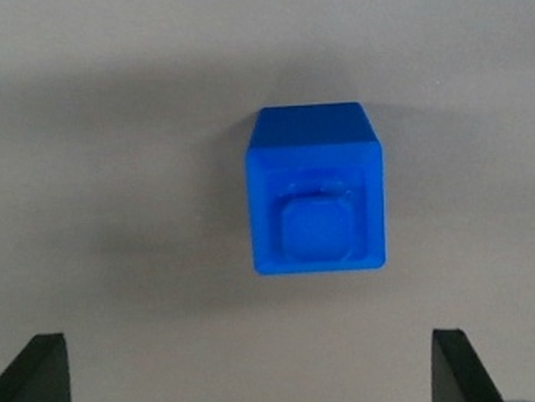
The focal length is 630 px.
The lateral move that lines the hand up with the bright blue plastic block at column 314, row 153 is 0.016 m to the right.
The fingertips would come level with the bright blue plastic block at column 314, row 153 after a forward move of 0.057 m.
In the wrist view, the vertical jog that puts the tool tip in line with the bright blue plastic block at column 314, row 153 is 0.033 m up.
